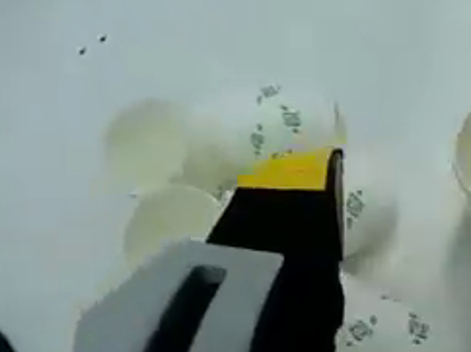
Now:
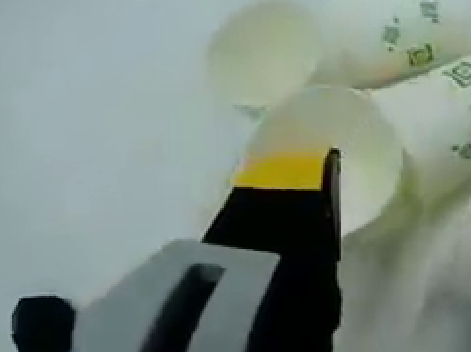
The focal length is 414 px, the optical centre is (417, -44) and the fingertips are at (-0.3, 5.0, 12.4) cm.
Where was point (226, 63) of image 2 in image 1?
[121, 151]
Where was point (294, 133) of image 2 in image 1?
[164, 223]
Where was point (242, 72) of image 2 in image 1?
[126, 164]
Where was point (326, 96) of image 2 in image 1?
[184, 197]
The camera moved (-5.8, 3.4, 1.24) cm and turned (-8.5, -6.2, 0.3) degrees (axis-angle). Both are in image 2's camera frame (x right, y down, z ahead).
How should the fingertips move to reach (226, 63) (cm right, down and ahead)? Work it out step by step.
In image 1: (121, 151)
Lens distortion: too large to triangulate
Estimated depth ≈ 19.8 cm
Right of the camera ≈ -10.2 cm
Down from the camera ≈ 5.7 cm
Offset = (right, down, depth) - fingertips = (-10.2, 5.7, 19.8) - (-0.3, 5.0, 12.4) = (-9.9, 0.7, 7.4) cm
Would closing now pinch that exact spot? no
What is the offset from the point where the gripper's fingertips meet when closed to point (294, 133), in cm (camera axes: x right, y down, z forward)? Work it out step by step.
In image 1: (164, 223)
Lens distortion: too large to triangulate
Estimated depth ≈ 16.4 cm
Right of the camera ≈ -5.4 cm
Down from the camera ≈ 7.7 cm
Offset = (right, down, depth) - fingertips = (-5.4, 7.7, 16.4) - (-0.3, 5.0, 12.4) = (-5.1, 2.7, 4.0) cm
Would closing now pinch that exact spot? no
